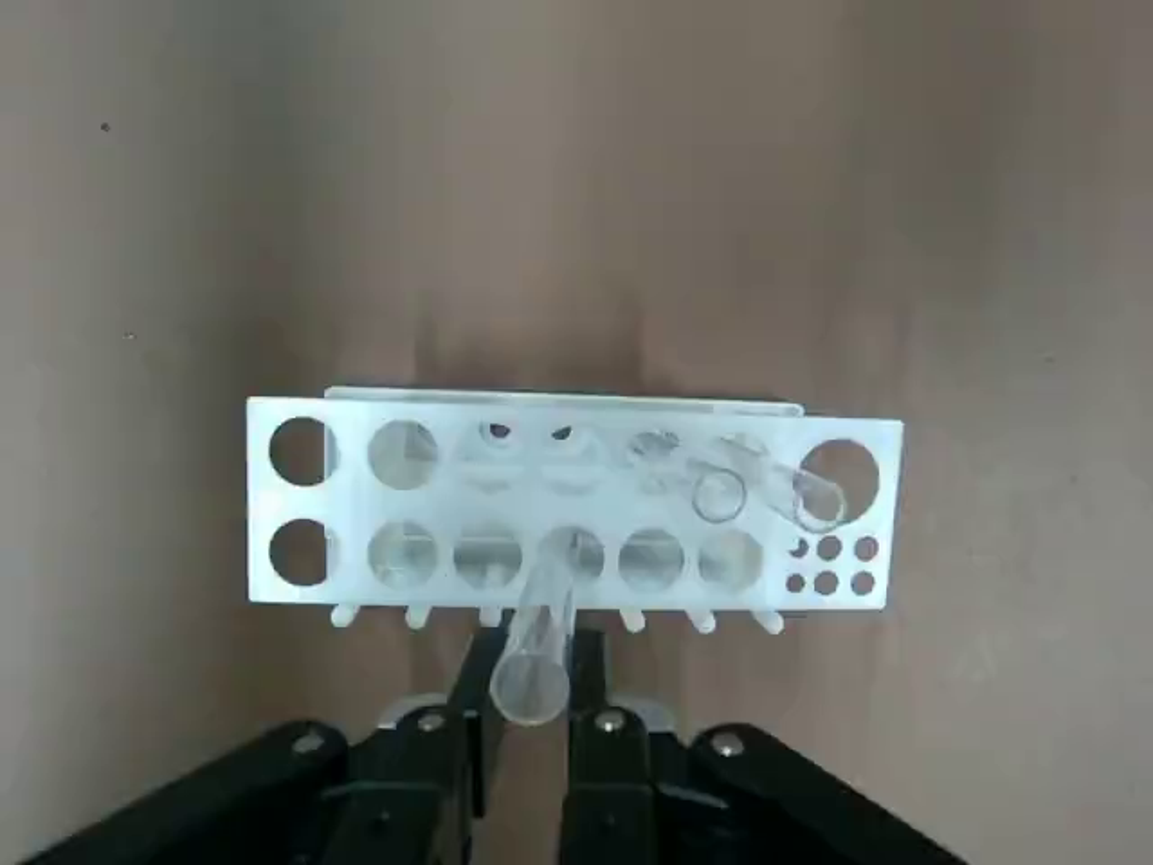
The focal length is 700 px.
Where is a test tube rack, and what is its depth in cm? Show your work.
Pixel: (341, 505)
Opposite edges: (247, 499), (894, 513)
Size in the image = √((894 - 247)² + (513 - 499)²) = 647 px
True size ≈ 21.8 cm
Distance = focal length × true size / size in the image = 700 × 21.8 / 647 = 23.6 cm
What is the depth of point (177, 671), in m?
0.326
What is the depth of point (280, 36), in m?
0.299
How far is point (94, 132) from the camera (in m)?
0.297
